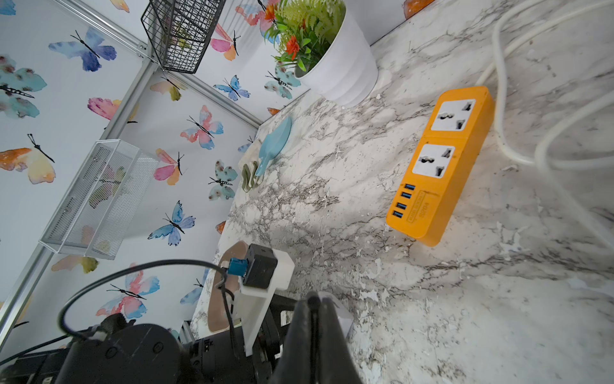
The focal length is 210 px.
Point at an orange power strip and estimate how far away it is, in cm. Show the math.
Position in the image: (451, 143)
Opposite edges: (409, 235), (475, 86)
Apparent span = √((475 − 409)² + (235 − 86)²) = 163 px
Real span ≈ 15.6 cm
Depth = focal length × real span ÷ apparent span = 210 × 15.6 ÷ 163 = 20.1 cm
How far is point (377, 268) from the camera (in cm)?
26.2
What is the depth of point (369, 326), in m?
0.245
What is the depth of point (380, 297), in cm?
24.7
